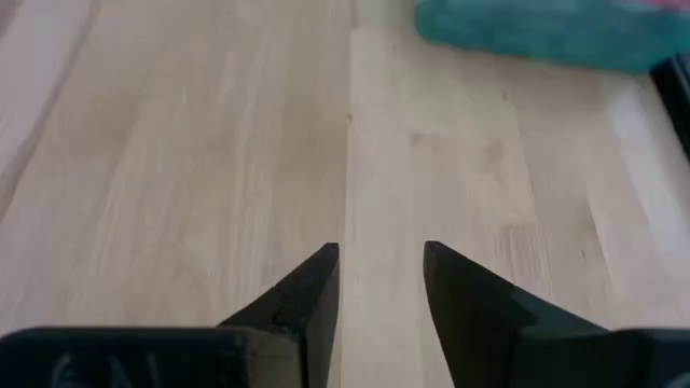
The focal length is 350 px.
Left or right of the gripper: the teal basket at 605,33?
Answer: Easy: right.
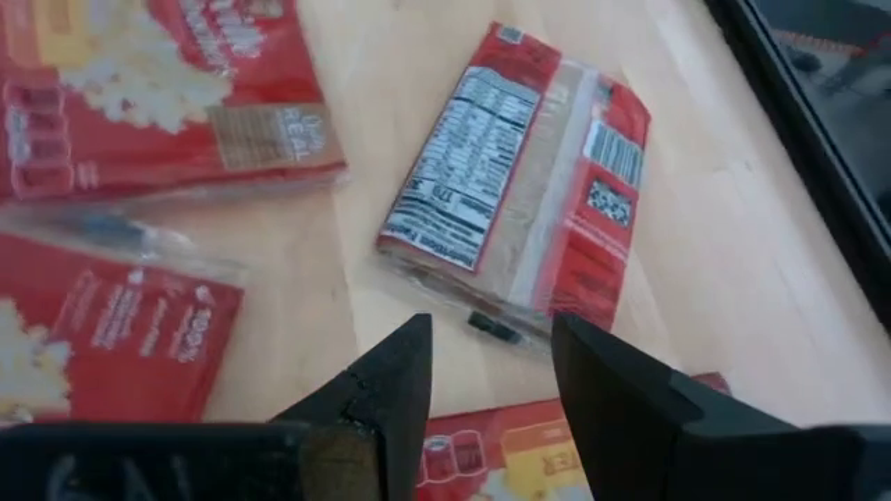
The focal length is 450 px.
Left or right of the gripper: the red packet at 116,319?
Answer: Easy: left.
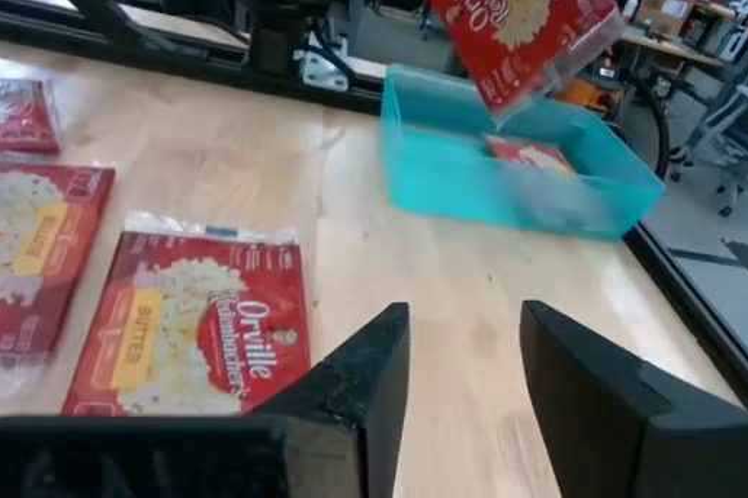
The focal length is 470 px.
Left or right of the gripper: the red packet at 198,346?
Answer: Easy: left.
